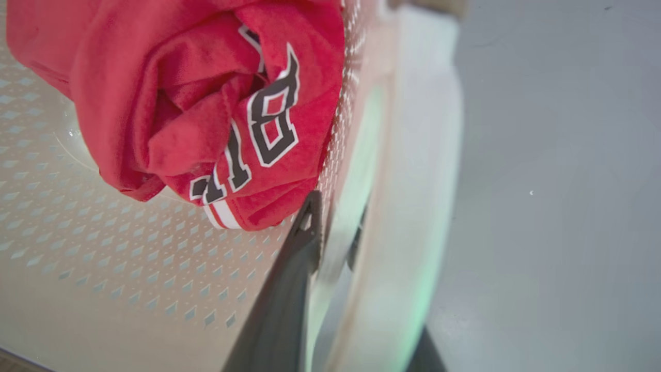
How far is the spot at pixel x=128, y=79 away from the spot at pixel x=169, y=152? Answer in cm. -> 3.8
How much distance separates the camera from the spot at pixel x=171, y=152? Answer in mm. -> 136
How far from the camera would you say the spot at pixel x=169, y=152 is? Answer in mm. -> 136
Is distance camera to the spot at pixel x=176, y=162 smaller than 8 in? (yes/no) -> yes
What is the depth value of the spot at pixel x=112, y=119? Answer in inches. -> 4.9
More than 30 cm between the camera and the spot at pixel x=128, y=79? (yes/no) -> no
